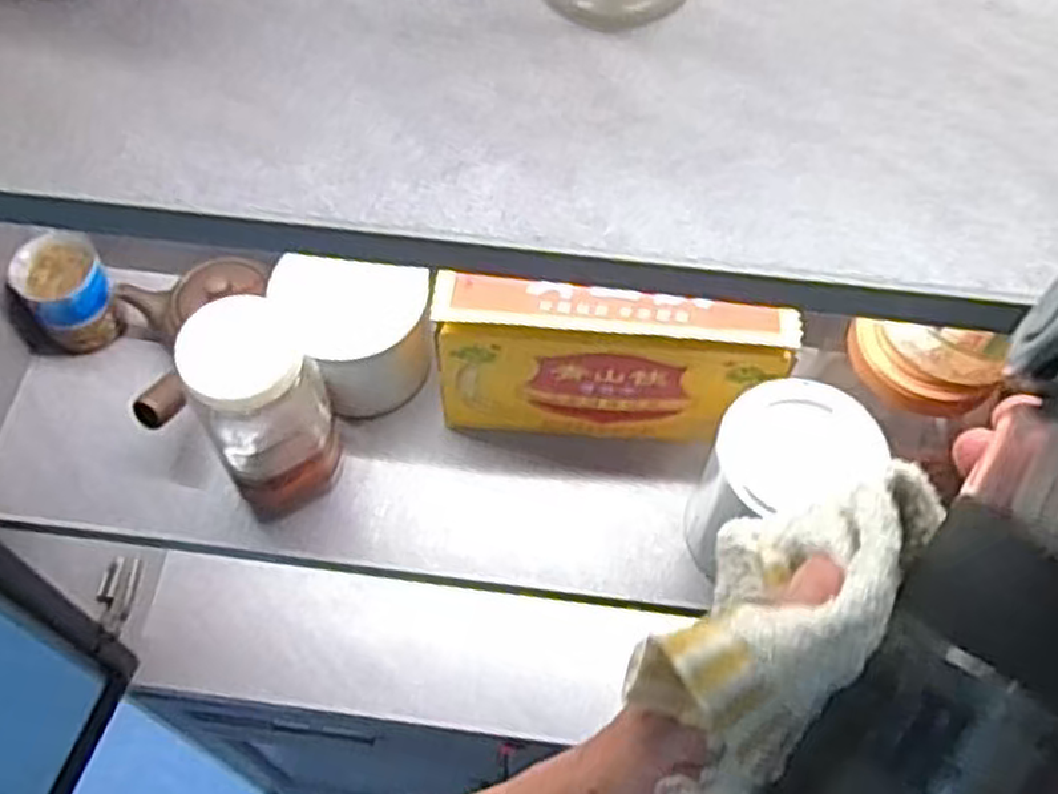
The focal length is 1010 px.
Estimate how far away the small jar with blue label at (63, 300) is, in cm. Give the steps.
Endpoints: (63, 232), (63, 355)
Physical size ≈ 9.1 cm
Apparent size = 355 − 232 = 123 px
Depth = focal length × physical size ÷ apparent size = 1010 × 9.1 ÷ 123 = 74.7 cm
